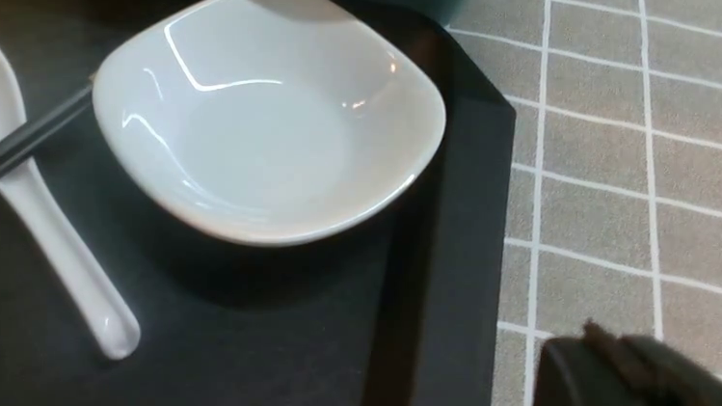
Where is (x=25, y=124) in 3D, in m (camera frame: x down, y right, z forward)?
(-0.032, -0.137, 0.346)

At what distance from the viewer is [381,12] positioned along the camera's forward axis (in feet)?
1.361

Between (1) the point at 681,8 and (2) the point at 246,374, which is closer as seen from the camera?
(2) the point at 246,374

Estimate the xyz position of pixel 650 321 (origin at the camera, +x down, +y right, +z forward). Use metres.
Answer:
(0.046, 0.111, 0.353)

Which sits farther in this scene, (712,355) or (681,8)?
(681,8)

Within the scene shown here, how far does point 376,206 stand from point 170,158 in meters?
0.086

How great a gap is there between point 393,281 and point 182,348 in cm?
8.2

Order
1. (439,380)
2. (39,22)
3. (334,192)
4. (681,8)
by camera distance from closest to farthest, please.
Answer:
1. (439,380)
2. (334,192)
3. (39,22)
4. (681,8)

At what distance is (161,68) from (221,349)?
120 mm

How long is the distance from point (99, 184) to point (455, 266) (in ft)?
0.479

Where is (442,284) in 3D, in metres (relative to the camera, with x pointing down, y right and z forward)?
(0.028, 0.028, 0.307)

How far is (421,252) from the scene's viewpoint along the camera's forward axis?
321 mm

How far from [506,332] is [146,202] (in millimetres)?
149

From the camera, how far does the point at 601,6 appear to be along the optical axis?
465mm

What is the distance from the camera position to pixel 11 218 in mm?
331

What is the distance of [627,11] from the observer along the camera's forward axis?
0.465 meters

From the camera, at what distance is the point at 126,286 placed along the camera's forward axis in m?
0.322

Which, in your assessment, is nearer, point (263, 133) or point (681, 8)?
point (263, 133)

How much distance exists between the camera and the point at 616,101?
42.4 centimetres

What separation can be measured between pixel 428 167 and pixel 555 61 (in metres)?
0.118

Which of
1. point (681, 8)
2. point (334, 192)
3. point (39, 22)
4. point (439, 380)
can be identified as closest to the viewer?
point (439, 380)

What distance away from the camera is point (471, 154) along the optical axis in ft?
1.130

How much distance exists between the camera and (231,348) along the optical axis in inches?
12.34
